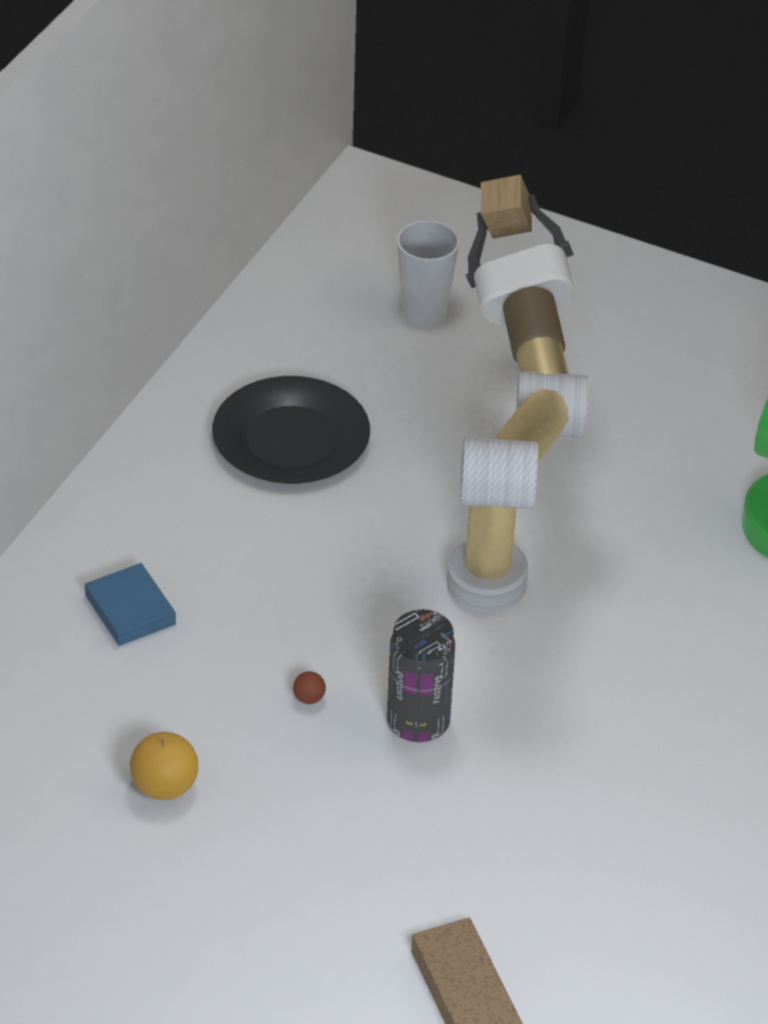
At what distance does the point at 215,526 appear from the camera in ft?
9.780

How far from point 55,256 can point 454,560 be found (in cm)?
51.9

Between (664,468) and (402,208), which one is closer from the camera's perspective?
(664,468)

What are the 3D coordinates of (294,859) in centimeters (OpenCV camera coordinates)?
(-8.6, 33.3, 266.5)

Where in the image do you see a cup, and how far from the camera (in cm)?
[426, 271], 314.5 cm

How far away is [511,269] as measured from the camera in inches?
114.44

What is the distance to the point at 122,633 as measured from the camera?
9.325 feet

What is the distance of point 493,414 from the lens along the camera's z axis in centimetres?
311.9

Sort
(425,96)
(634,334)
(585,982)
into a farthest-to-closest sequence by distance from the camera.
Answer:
(425,96)
(634,334)
(585,982)

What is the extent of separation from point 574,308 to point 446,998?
1.014 metres

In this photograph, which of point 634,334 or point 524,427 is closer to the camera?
point 524,427

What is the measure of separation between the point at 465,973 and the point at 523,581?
0.503 metres

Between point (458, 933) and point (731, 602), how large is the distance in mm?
546

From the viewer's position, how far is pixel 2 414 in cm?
282.9

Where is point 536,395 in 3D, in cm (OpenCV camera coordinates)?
(15.3, -11.7, 278.7)

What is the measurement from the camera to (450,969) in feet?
8.343

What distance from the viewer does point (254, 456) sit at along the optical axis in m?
3.051

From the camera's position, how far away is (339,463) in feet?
9.965

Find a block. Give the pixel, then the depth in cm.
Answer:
(506, 207), 296.3 cm
